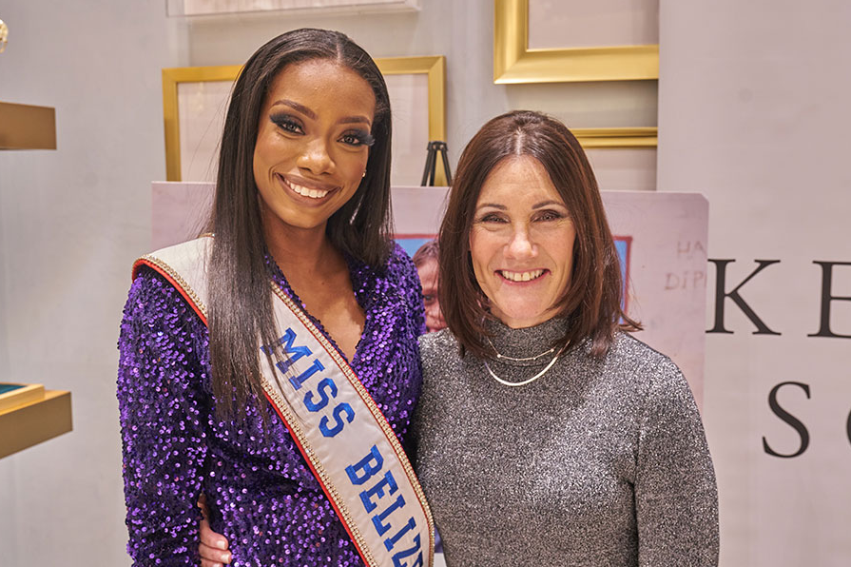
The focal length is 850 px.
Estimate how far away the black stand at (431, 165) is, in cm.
175.8
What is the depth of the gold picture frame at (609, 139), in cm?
177.1
